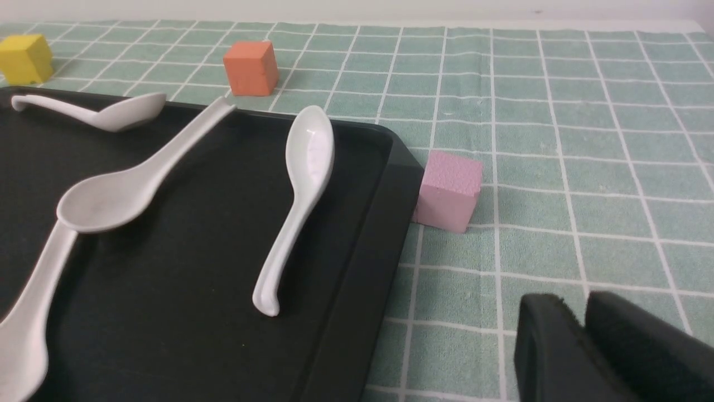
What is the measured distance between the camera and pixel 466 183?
0.956 feet

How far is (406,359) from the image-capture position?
25.5 centimetres

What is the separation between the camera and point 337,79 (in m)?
0.470

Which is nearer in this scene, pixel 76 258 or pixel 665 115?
pixel 76 258

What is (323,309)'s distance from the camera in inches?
10.93

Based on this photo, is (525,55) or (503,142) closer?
(503,142)

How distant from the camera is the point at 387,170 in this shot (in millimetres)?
321

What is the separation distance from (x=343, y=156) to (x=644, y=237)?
0.679 feet

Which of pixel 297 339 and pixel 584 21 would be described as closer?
pixel 297 339

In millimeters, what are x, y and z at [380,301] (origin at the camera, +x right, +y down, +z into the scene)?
(6, 45, 251)

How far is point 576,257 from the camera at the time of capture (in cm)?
29.6

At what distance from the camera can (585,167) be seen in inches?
13.94

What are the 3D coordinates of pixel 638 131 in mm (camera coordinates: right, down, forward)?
(202, -59, 380)

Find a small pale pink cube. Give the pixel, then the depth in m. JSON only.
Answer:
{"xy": [449, 190], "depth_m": 0.289}

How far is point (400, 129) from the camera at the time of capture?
40.3cm

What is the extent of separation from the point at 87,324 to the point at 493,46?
0.418 metres

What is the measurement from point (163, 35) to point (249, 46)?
0.178 metres

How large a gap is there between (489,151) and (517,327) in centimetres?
29.5
